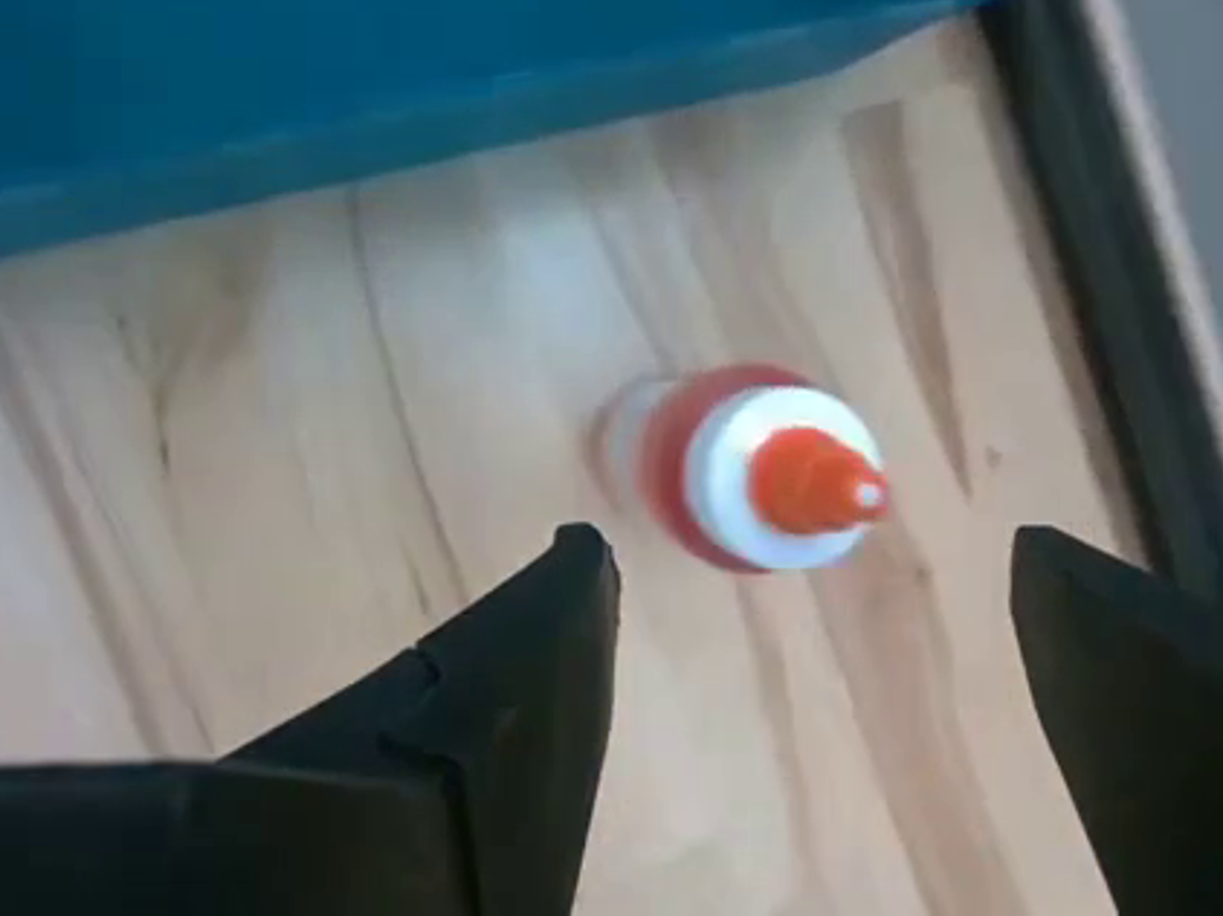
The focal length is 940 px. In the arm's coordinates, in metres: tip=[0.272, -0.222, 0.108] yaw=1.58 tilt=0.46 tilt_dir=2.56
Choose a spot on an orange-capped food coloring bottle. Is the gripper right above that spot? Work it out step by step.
Orange-capped food coloring bottle: pixel (740, 450)
Spot straight below the gripper: (754, 532)
Error right in the image ≈ -0.002 m
Error up in the image ≈ 0.012 m
Image right, in the arm's axes = (cos(yaw), sin(yaw)) = (cos(1.58), sin(1.58)) = (-0.009, 1.000)
Image up, in the arm's axes = (-sin(yaw), cos(yaw)) = (-1.000, -0.009)
Move = error right × image right + error up × image up = -0.002 × (-0.009, 1.000) + 0.012 × (-1.000, -0.009) = (-0.012, -0.002) m
Goal = tip + move = (0.272, -0.222) + (-0.012, -0.002) = (0.260, -0.224) m
Distance to move = √((-0.012)² + (-0.002)²) = 0.012 m
Lined up (within 0.02 m)? 0.012 < 0.02, so yes
